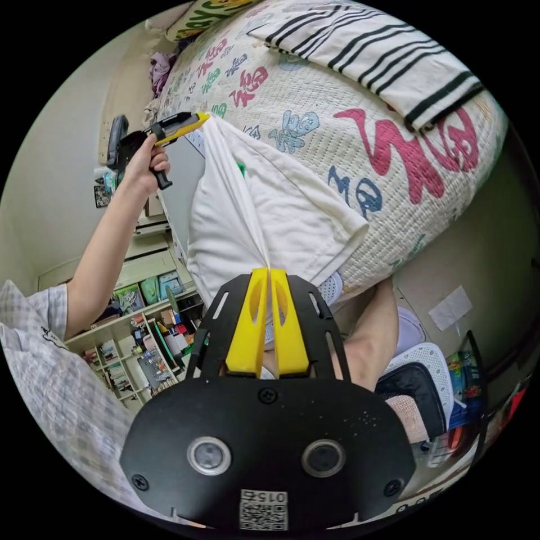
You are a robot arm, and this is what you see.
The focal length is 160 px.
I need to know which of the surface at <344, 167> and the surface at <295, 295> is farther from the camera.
The surface at <344, 167>
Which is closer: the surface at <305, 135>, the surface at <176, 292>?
The surface at <305, 135>
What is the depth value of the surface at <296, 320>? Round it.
Roughly 8 centimetres
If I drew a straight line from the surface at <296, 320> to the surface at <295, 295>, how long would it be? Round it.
Roughly 2 centimetres
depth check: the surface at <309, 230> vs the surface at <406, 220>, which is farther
The surface at <309, 230>
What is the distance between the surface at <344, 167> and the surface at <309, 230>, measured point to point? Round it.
Roughly 11 centimetres
